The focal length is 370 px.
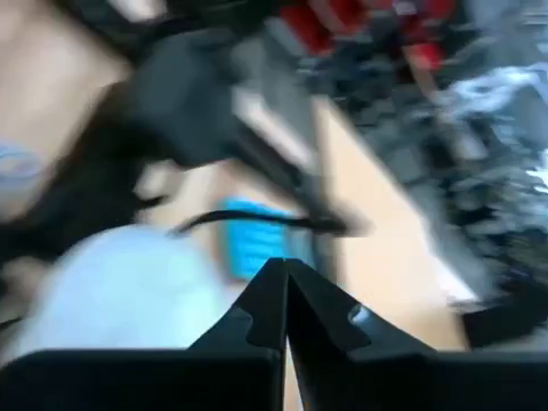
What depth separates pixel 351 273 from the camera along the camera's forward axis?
0.693 m

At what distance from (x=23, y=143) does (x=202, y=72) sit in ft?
0.643

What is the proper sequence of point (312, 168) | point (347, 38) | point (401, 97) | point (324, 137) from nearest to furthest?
point (312, 168), point (324, 137), point (347, 38), point (401, 97)

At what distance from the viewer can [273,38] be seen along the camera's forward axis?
303.4 cm

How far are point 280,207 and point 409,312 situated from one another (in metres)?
0.480

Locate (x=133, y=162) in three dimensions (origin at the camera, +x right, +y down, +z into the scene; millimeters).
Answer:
(-83, -25, 211)

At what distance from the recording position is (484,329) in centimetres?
117.1

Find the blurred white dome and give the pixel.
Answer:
(133, 298)

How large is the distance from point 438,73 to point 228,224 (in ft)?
11.770

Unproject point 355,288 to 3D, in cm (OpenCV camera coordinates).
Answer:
(14.7, 15.0, 68.3)

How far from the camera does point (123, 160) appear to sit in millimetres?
210

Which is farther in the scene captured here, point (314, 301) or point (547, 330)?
point (547, 330)

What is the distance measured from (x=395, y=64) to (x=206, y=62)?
3629 millimetres

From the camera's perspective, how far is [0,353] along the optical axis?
221 mm

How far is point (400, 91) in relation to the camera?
353.2cm

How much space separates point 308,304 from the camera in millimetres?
76

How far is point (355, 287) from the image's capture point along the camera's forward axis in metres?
0.685

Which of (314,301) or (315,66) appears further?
(315,66)
